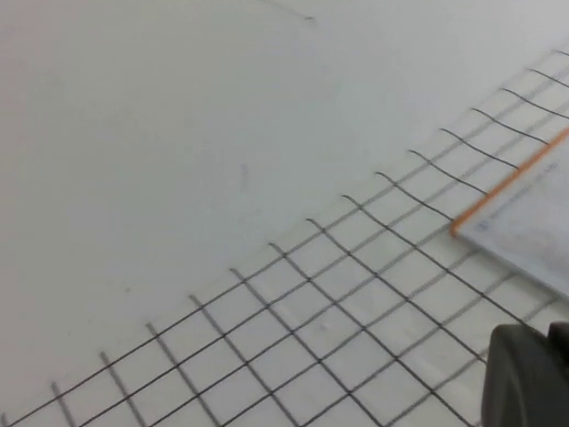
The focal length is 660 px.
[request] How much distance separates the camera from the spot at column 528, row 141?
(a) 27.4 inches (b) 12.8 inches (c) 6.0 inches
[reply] (a) 27.4 inches
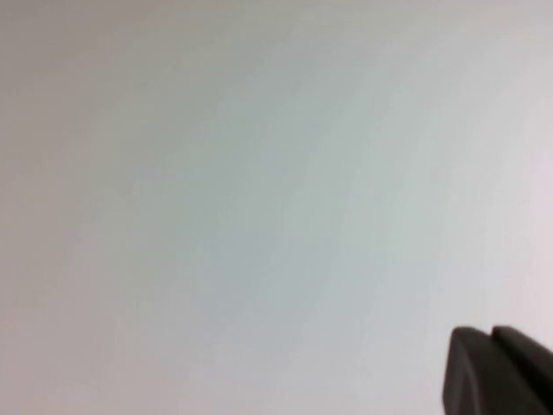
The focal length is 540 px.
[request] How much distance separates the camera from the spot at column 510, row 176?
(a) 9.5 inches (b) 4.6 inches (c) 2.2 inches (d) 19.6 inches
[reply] (d) 19.6 inches
